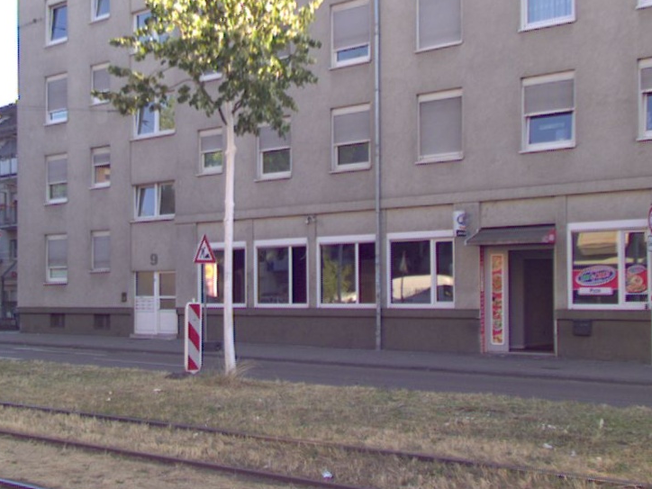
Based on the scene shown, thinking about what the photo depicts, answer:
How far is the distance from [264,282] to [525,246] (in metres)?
10.5

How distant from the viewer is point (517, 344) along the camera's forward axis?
75.6ft

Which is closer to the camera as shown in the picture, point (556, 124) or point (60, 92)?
point (556, 124)

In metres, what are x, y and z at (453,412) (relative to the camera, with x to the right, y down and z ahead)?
(1.40, 1.84, 10.36)

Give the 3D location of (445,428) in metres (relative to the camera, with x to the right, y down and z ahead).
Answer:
(1.15, 1.77, 9.08)

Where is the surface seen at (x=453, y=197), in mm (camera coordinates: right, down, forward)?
(2955, -1075, 22031)

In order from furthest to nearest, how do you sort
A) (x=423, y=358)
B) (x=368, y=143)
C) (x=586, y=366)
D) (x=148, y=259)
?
1. (x=148, y=259)
2. (x=368, y=143)
3. (x=423, y=358)
4. (x=586, y=366)

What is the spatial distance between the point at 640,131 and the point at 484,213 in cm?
374

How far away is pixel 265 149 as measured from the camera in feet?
83.1

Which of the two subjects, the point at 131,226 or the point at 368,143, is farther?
the point at 131,226

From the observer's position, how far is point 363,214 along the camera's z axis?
23.5m

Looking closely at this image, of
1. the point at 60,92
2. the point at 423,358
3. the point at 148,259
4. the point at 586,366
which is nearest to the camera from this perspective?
the point at 586,366

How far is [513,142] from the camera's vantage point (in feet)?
70.0

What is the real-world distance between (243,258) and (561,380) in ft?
35.9

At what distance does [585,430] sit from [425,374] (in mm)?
9446

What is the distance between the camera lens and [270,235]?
25018mm

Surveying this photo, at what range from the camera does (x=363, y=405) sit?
1046 centimetres

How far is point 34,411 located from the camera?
34.5ft

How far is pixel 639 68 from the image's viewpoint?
20.0 m

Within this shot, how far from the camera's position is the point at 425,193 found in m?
22.5

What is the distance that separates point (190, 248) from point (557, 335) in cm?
1060

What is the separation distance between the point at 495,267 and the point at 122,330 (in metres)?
12.5

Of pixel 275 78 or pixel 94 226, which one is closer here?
pixel 275 78
